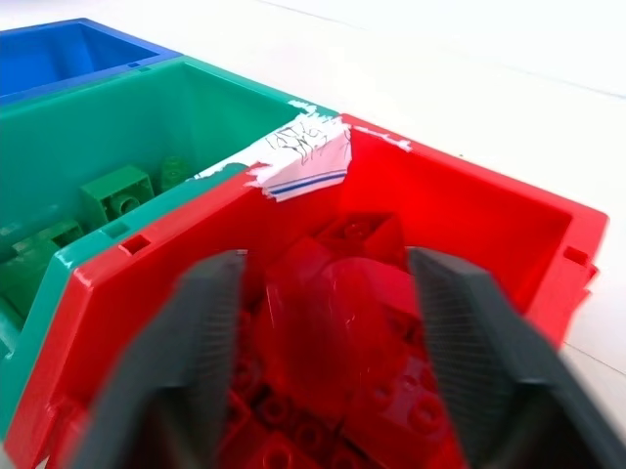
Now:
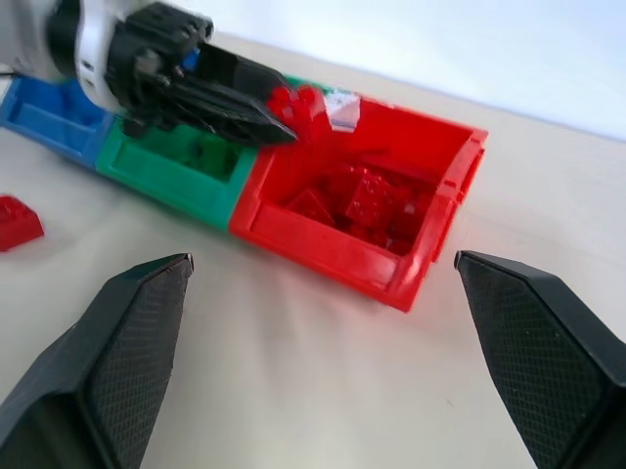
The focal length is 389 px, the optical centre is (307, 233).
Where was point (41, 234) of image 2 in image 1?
out of view
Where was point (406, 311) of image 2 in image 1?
out of view
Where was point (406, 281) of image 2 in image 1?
out of view
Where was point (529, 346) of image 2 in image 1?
on the gripper
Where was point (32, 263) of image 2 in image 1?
out of view
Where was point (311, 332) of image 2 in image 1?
out of view
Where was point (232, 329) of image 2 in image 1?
out of view
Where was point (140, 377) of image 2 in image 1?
on the gripper
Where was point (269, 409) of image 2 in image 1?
out of view
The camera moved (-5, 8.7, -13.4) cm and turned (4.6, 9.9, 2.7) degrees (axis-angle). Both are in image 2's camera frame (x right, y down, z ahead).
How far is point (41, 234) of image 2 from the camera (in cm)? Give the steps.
In image 1: out of view, so can't triangulate
Depth by eye ≈ 26.4 cm
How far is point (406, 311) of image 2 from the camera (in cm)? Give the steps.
In image 1: out of view, so can't triangulate
Depth by eye ≈ 22.2 cm
